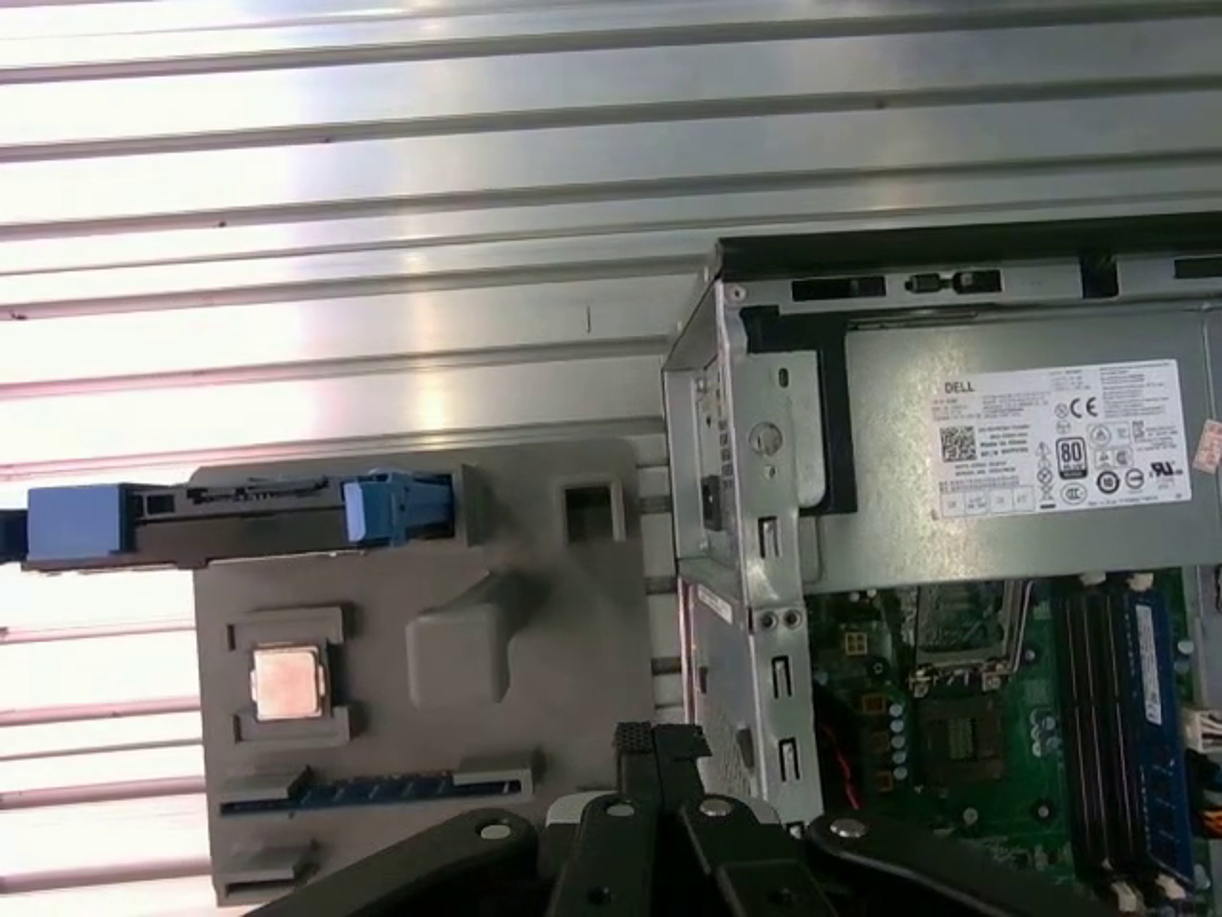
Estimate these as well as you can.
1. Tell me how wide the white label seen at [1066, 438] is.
4.2cm.
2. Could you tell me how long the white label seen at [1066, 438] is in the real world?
7.6cm.
